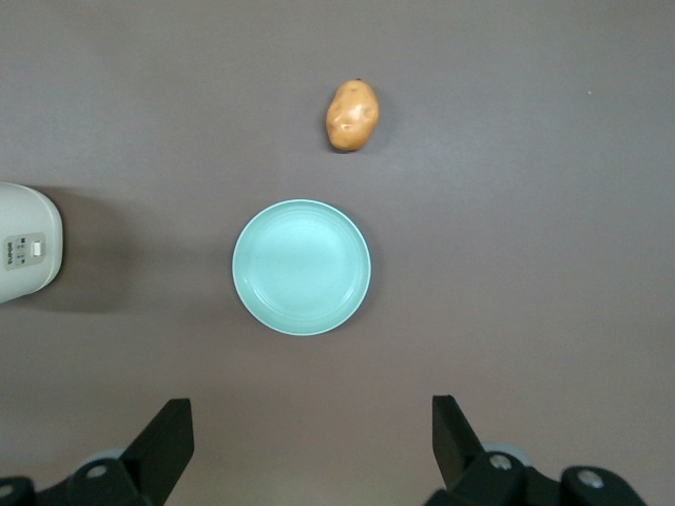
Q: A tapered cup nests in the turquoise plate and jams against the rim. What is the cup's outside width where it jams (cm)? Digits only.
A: 18.5
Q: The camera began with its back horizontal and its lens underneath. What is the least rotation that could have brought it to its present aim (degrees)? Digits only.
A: 8
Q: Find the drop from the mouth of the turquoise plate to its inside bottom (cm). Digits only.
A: 1.4
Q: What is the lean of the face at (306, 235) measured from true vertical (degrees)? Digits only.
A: 88
